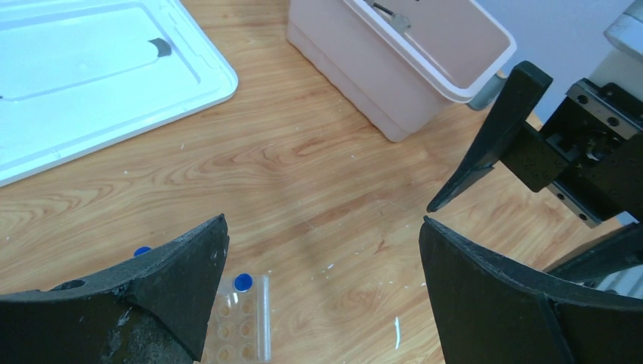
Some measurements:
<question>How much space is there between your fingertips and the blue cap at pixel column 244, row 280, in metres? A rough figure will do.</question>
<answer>0.14</answer>
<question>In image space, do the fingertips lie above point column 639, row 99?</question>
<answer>no</answer>
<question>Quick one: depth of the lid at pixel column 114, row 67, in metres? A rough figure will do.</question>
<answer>0.38</answer>
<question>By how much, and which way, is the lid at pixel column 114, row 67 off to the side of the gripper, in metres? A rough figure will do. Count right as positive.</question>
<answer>-0.25</answer>
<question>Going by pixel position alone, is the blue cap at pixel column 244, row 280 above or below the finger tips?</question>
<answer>below</answer>
